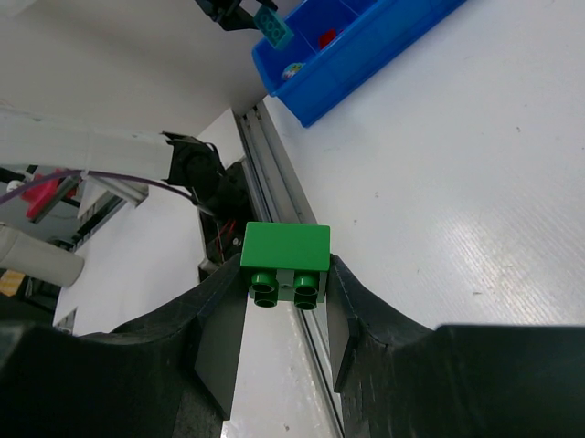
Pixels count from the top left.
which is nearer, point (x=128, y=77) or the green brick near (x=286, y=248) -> the green brick near (x=286, y=248)
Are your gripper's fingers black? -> Yes, they are black.
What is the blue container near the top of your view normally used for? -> It is normally used for holding or storing small items.
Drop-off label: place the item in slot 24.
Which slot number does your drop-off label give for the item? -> The label says the item should go in slot 24.
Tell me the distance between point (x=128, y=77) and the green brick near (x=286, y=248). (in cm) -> approximately 69.9 centimeters
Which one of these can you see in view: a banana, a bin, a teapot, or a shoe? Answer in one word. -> Bin
